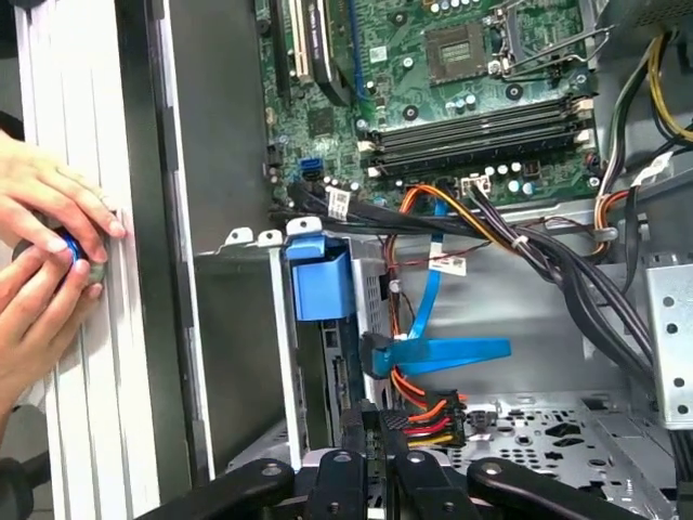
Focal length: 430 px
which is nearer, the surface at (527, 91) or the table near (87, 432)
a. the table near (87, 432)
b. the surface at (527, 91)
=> b
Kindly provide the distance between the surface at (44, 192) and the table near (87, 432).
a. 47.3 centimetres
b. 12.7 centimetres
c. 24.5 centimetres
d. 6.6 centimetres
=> c
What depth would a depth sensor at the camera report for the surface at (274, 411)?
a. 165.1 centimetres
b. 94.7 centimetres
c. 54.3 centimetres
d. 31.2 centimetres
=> d
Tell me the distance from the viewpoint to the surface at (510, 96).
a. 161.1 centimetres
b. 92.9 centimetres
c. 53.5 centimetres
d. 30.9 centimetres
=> d
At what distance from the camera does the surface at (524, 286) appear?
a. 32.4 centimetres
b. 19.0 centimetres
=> a
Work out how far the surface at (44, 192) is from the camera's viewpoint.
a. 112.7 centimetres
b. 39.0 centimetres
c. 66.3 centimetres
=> b
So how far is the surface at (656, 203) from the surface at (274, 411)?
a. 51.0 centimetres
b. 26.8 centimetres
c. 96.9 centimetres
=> b
